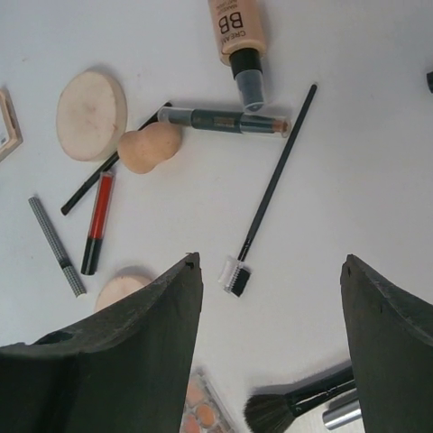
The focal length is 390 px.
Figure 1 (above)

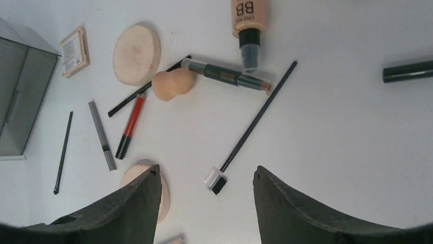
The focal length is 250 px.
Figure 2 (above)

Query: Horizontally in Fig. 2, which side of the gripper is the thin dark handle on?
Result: right
